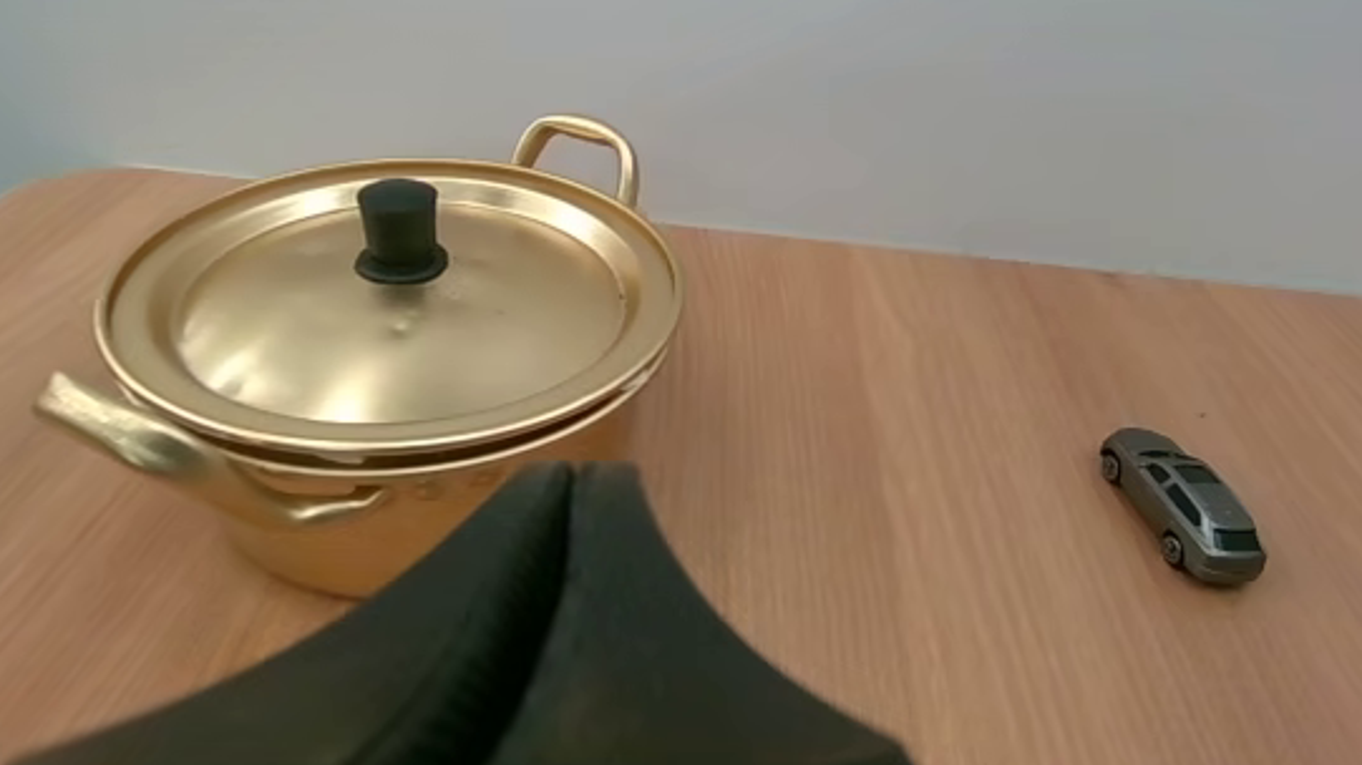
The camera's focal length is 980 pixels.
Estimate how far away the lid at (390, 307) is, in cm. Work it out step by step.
True span ≈ 16.3 cm
Endpoints: (114, 367), (665, 248)
Span in the image = √((665 - 114)² + (367 - 248)²) = 564 px
Distance = focal length × true span / span in the image = 980 × 16.3 / 564 = 28.3 cm
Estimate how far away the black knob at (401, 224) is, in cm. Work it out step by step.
True span ≈ 3.0 cm
Endpoints: (401, 179), (401, 283)
Span in the image = 283 - 179 = 104 px
Distance = focal length × true span / span in the image = 980 × 3.0 / 104 = 28.3 cm
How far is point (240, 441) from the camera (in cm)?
22.9
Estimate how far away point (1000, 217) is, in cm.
49.5
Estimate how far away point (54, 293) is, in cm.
40.7
